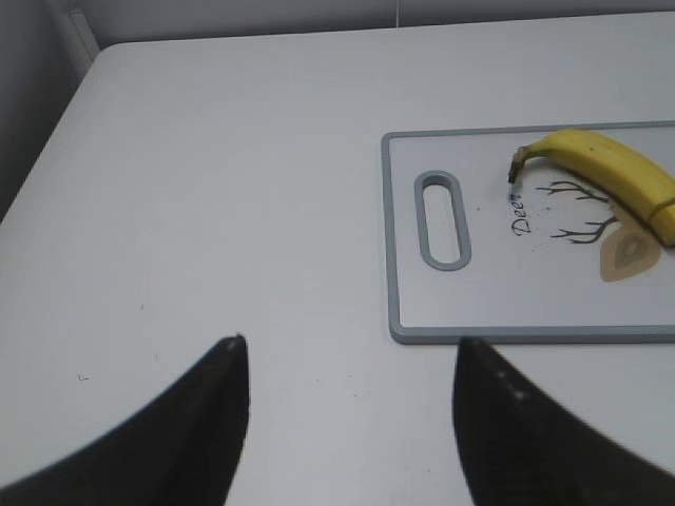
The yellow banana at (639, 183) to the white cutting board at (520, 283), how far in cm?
approximately 12.5cm
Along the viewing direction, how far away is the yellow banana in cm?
approximately 40.6cm
